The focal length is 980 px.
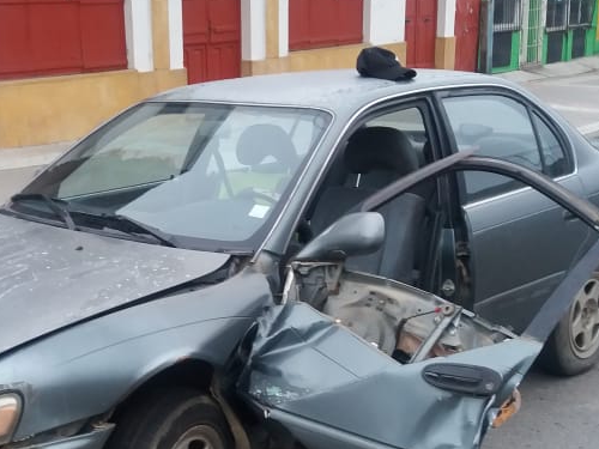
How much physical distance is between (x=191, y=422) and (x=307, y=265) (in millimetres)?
744

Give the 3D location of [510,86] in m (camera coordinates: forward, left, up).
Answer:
(5.11, -1.06, 0.69)

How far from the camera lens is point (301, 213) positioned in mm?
3650

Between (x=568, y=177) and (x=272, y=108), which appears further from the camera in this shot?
(x=568, y=177)

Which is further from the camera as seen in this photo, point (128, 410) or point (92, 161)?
point (92, 161)

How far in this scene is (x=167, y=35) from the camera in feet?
43.1

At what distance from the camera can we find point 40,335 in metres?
2.81

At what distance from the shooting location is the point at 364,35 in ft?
56.6

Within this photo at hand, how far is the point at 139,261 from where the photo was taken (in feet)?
11.1

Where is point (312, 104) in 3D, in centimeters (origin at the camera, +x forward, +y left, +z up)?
(406, -5, 49)

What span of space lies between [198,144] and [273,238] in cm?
73

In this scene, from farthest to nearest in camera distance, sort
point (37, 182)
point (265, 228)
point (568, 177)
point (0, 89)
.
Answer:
1. point (0, 89)
2. point (568, 177)
3. point (37, 182)
4. point (265, 228)

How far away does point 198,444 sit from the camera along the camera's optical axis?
3.20 metres

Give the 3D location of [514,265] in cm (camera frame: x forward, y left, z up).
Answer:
(452, -96, -19)

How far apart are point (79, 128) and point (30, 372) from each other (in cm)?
965

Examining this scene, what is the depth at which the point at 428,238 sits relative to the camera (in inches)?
165

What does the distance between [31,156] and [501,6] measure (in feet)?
43.5

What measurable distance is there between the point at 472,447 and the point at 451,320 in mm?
782

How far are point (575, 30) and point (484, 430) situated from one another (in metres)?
22.8

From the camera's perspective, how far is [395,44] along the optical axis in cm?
1786

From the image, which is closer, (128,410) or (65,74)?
(128,410)

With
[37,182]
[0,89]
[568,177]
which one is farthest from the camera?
[0,89]

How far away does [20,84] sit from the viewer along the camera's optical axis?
1131 centimetres
